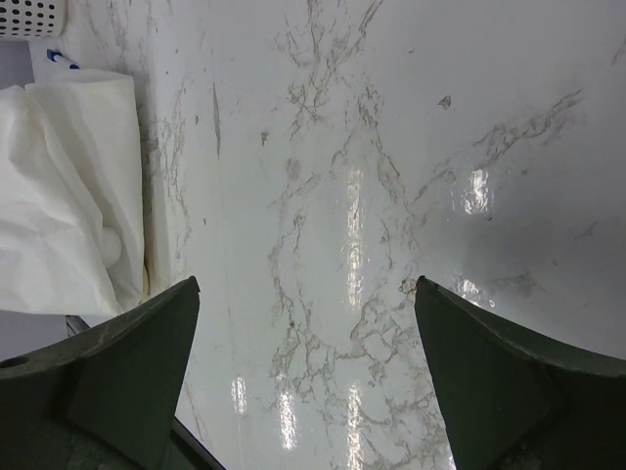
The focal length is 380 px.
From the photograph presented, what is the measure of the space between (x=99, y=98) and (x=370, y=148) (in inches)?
11.06

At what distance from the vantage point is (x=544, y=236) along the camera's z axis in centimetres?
13.6

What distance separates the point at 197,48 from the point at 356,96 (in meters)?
0.16

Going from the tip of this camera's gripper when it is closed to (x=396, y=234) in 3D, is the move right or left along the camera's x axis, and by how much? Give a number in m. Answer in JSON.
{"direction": "right", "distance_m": 0.042}

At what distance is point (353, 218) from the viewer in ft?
0.65

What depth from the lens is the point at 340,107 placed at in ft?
0.63

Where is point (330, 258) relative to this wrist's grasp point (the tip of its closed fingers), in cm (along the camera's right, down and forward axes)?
(1.3, -0.8, 6.6)

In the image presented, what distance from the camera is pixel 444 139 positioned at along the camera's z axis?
0.16m

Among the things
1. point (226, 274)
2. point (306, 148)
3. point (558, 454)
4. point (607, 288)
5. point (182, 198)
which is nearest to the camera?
point (558, 454)

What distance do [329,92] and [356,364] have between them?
14.7 centimetres

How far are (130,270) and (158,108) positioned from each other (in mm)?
163

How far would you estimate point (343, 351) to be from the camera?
0.22 m

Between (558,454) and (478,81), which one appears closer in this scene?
(558,454)

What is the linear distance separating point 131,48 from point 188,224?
0.590 feet

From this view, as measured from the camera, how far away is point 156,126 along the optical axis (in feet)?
1.13

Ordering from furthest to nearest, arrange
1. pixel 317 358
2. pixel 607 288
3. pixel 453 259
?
pixel 317 358 → pixel 453 259 → pixel 607 288

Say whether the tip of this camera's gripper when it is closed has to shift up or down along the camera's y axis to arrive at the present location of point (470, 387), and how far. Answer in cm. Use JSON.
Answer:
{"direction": "down", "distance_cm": 1.9}

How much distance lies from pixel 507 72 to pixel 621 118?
0.128 ft

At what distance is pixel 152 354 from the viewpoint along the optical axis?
106 mm

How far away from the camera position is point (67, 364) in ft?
0.24

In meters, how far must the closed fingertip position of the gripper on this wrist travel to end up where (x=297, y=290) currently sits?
0.09

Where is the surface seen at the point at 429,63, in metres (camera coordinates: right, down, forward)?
(0.049, -0.071, 0.156)

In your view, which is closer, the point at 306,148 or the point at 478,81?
the point at 478,81

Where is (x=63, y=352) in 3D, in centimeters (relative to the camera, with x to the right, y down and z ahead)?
(-5.3, 2.5, 8.1)

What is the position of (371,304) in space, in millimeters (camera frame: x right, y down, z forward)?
(31, 35, 198)

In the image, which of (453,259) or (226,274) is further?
(226,274)

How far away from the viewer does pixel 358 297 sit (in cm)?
20.4
